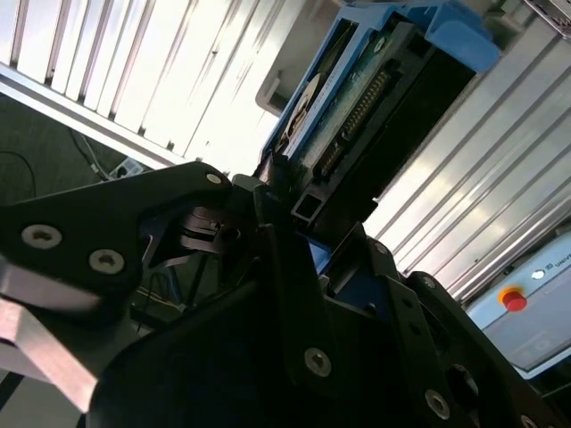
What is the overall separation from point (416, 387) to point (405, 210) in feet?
1.506

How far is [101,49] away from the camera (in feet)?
1.330

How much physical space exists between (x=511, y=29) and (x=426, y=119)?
13.42 inches

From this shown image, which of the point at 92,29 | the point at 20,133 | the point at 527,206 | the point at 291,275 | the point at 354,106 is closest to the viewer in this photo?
the point at 291,275

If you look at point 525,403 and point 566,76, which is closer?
point 525,403

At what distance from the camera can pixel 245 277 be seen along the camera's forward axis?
94 mm

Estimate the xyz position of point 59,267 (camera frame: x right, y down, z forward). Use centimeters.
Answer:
(-4.0, 1.0, 6.2)

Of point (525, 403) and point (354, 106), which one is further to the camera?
point (354, 106)

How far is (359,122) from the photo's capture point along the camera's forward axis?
10.8 centimetres

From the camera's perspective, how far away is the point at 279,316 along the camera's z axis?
0.234 feet

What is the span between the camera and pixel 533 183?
475 mm

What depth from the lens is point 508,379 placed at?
8.8cm

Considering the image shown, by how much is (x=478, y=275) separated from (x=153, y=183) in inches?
23.13

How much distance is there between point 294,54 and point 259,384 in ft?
1.281

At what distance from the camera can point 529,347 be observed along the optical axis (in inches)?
23.36

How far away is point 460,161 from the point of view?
462 millimetres

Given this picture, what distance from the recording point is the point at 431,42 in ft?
0.298

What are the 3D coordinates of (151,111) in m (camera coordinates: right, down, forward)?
(-0.166, -0.126, 0.442)

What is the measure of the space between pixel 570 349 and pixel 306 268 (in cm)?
72.6

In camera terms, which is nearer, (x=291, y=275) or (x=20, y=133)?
(x=291, y=275)

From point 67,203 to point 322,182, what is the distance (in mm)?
73

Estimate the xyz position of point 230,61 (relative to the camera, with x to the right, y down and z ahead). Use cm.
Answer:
(-6.2, -17.5, 40.9)

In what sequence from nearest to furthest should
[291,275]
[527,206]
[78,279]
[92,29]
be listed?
1. [78,279]
2. [291,275]
3. [92,29]
4. [527,206]
